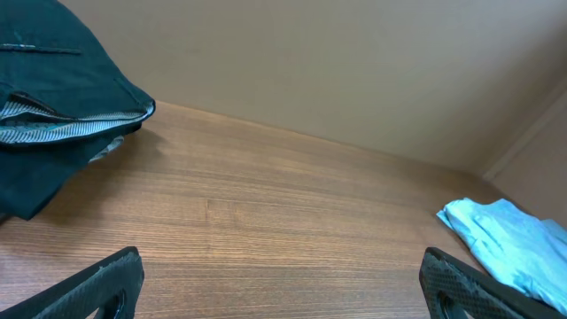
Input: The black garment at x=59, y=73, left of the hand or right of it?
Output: left
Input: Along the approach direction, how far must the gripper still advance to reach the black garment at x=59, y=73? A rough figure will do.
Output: around 23 centimeters
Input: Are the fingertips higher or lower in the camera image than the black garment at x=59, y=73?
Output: lower
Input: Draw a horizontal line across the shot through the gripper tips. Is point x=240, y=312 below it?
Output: yes
